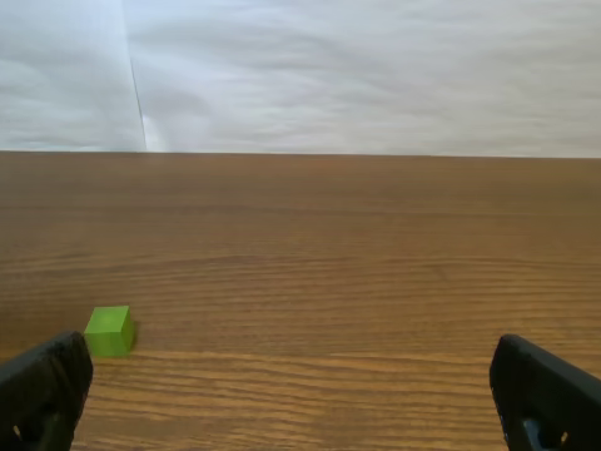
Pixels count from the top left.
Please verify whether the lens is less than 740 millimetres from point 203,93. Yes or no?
yes
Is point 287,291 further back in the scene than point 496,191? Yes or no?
no
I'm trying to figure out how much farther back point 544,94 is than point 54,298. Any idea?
Measured from the camera, point 544,94 sits behind point 54,298 by 235 millimetres.
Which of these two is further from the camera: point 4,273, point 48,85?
Given point 4,273 and point 48,85, the farther one from the lens is point 48,85.
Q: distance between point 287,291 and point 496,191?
As the crow flies, point 287,291 to point 496,191 is 339 millimetres.
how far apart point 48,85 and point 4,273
Point 48,85 and point 4,273 are 326 millimetres apart.
